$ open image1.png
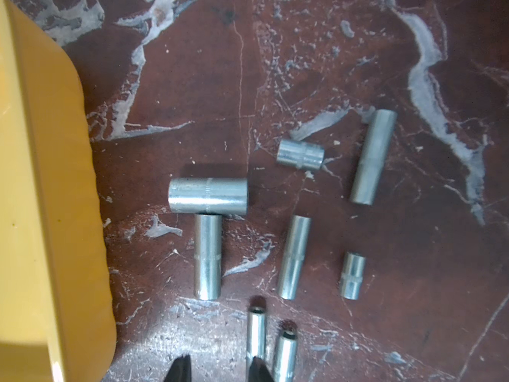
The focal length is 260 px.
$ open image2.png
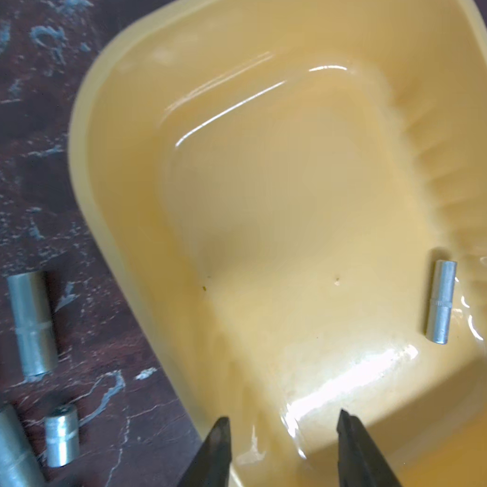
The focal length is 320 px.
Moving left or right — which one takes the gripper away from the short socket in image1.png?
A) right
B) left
B
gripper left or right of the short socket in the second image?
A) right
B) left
A
